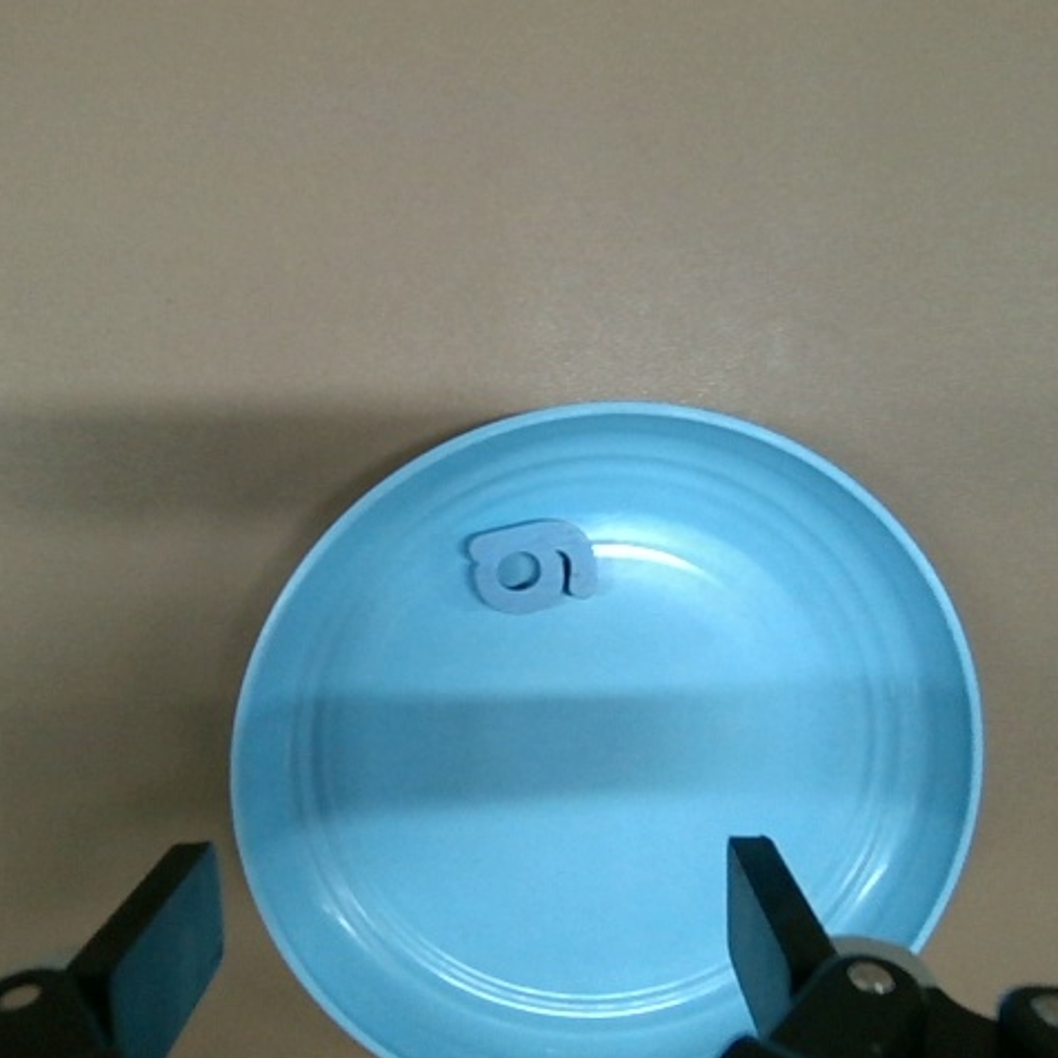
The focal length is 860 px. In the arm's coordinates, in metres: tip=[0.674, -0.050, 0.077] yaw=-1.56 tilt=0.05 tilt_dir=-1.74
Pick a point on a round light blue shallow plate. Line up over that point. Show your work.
Round light blue shallow plate: pixel (490, 799)
Going straight down, the gripper lands at: (476, 719)
Error right in the picture: about 0.004 m
Error up in the picture: about -0.023 m
Picture right, in the arm's axes = (cos(yaw), sin(yaw)) = (cos(-1.56), sin(-1.56)) = (0.011, -1.000)
Picture up, in the arm's axes = (-sin(yaw), cos(yaw)) = (1.000, 0.011)
Move = error right * picture right + error up * picture up = 0.004 * (0.011, -1.000) + (-0.023) * (1.000, 0.011) = (-0.023, -0.004) m
Goal = tip + move = (0.674, -0.050) + (-0.023, -0.004) = (0.651, -0.054) m
Length of the move = sqrt((-0.023)^2 + (-0.004)^2) = 0.023 m
Lined up to begin with (within 0.02 m)? 0.023 >= 0.02, so no
